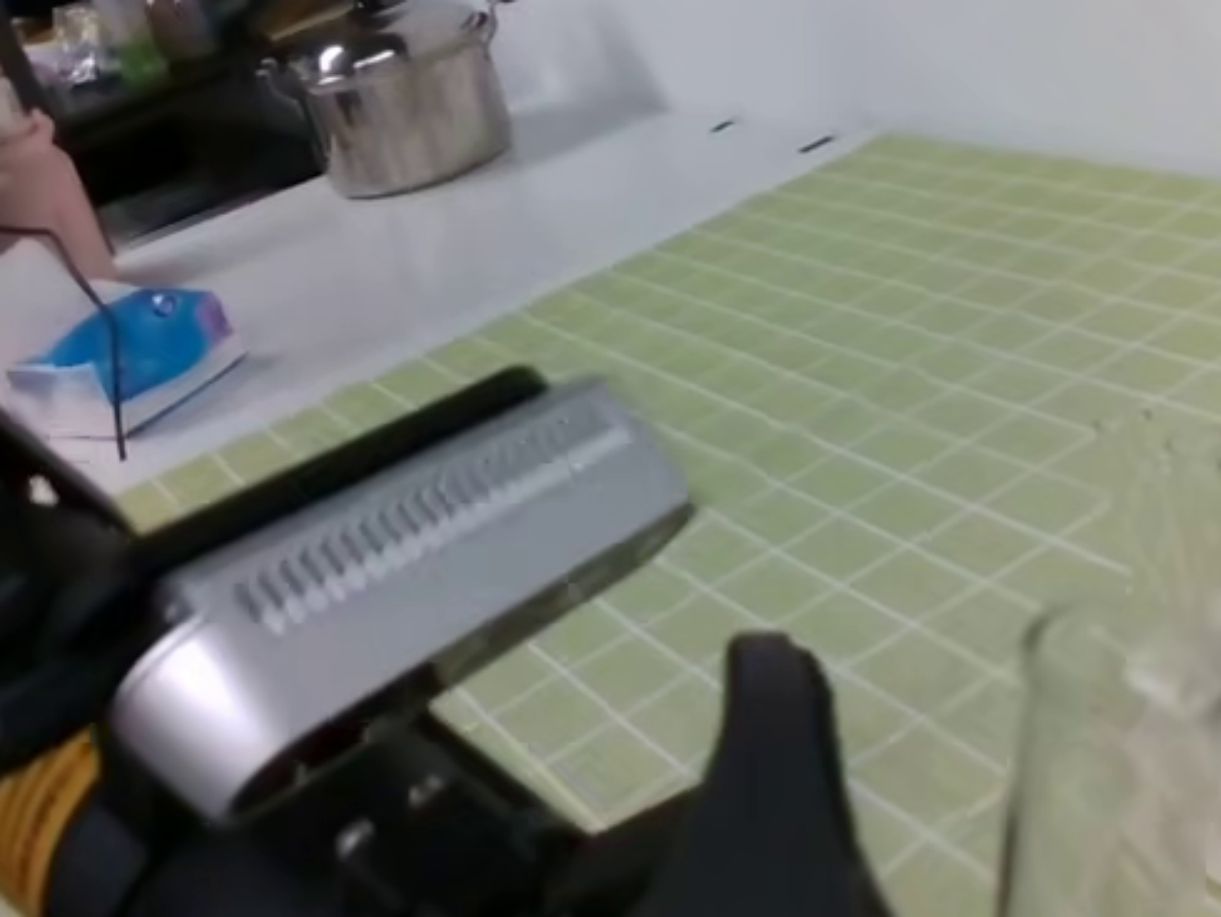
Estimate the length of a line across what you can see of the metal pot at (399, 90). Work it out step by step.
Physical size ≈ 17.6 cm
Edge pixels: (389, 7), (421, 186)
Size in the image = √((421 - 389)² + (186 - 7)²) = 182 px
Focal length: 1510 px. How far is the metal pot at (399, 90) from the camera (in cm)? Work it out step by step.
Depth = focal length · physical size / size in the image = 1510 · 17.6 / 182 = 146.0 cm
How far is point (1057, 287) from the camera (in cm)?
87.4
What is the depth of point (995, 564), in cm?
64.3
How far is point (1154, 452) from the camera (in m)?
0.689
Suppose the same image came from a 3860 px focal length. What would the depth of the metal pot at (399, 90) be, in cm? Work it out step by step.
Depth = focal length · physical size / size in the image = 3860 · 17.6 / 182 = 373.3 cm
